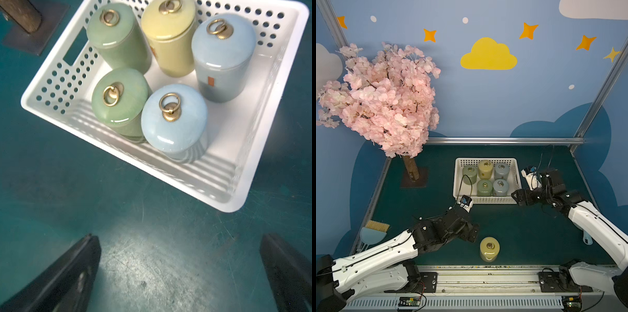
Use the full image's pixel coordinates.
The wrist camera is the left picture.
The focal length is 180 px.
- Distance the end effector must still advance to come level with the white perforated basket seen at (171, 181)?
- 9.2 cm.
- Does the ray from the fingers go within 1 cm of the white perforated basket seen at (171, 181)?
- no
